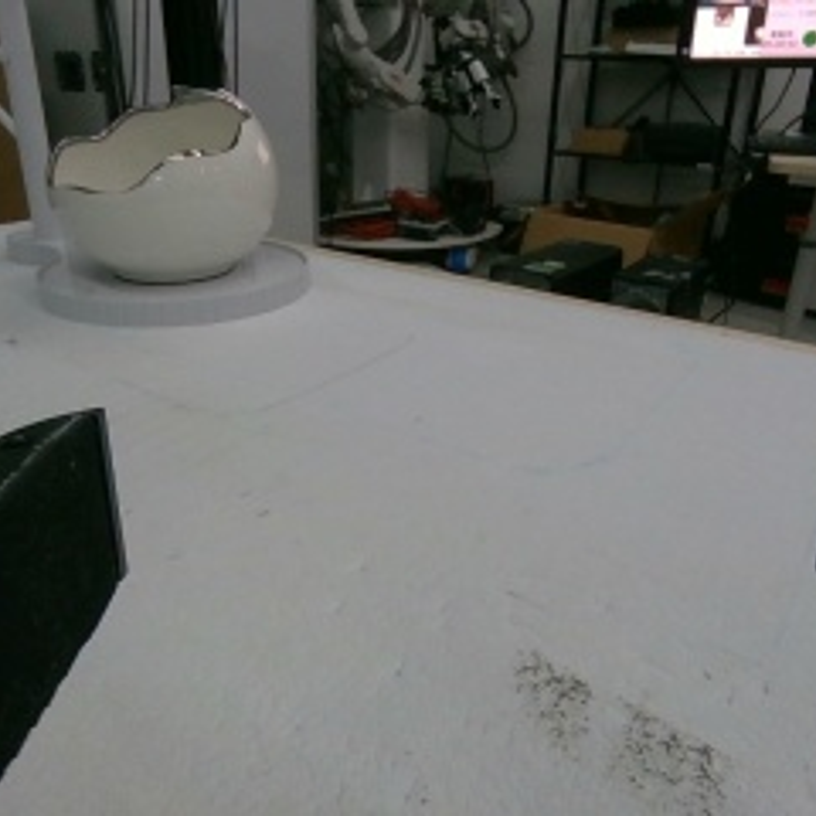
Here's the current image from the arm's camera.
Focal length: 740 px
Could you tell me the width of the white bowl at (164, 185)?
(A) 121mm
(B) 57mm
Answer:
(A) 121mm
Please report the distance between the lens and the white stand at (32, 246).
(A) 528mm
(B) 1145mm
Answer:
(A) 528mm
